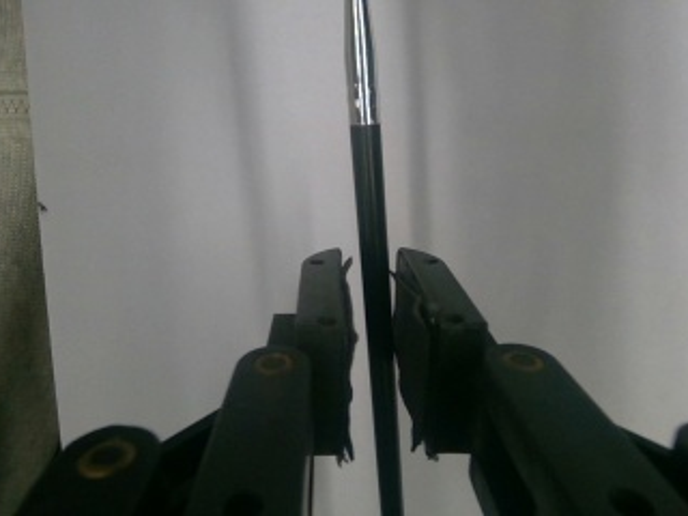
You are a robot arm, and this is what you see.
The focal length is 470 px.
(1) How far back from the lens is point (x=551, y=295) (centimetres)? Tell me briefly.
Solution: Point (x=551, y=295) has a depth from the camera of 16.1 cm.
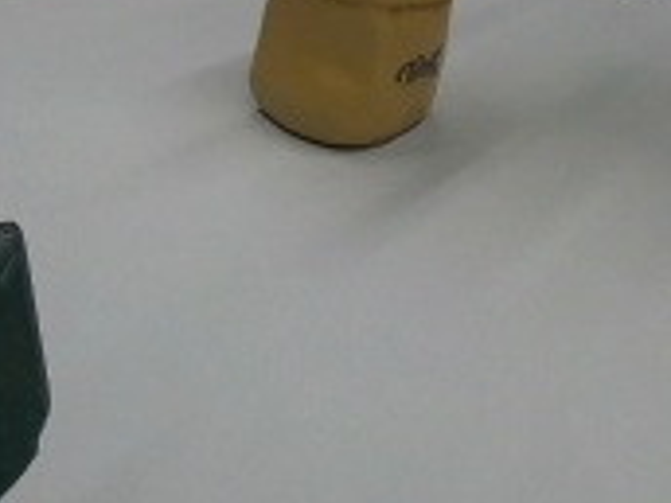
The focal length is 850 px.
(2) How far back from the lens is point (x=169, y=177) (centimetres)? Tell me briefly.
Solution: Point (x=169, y=177) has a depth from the camera of 32.0 cm.
